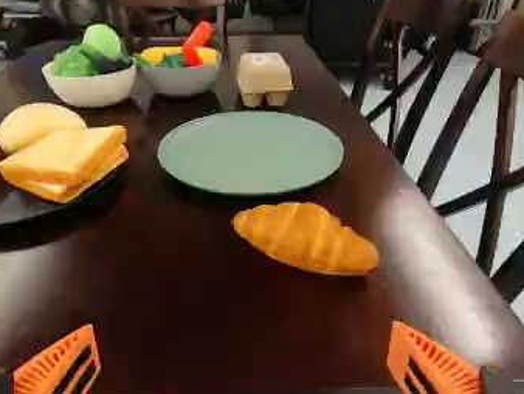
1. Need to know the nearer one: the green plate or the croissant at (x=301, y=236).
croissant
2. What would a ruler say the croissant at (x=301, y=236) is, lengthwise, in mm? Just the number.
137
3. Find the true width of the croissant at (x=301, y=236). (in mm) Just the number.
61
